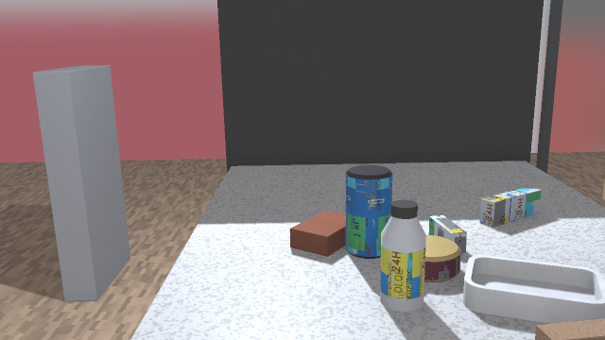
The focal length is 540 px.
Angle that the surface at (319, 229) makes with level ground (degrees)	1 degree
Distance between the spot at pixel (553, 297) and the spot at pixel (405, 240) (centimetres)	17 cm
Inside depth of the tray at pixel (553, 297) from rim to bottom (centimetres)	2 cm
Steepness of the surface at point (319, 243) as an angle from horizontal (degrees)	90 degrees
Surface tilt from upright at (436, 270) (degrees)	0 degrees
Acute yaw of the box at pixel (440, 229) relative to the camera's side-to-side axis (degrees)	79 degrees
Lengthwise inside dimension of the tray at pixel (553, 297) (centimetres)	14 cm
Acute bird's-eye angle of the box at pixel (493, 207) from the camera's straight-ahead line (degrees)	58 degrees
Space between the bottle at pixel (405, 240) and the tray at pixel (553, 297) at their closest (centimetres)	5 cm
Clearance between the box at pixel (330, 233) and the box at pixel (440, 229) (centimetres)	10 cm
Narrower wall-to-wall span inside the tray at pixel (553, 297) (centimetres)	8 cm
